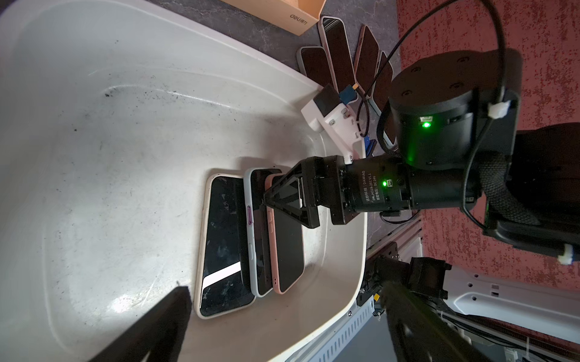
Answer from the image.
the pink-cased phone near column 288, row 251 observed depth: 28 centimeters.
point column 217, row 46 camera distance: 18 centimeters.
closer: point column 253, row 287 or the storage box near column 109, row 156: The storage box near column 109, row 156.
distance from camera to point column 394, row 299: 9 centimeters.
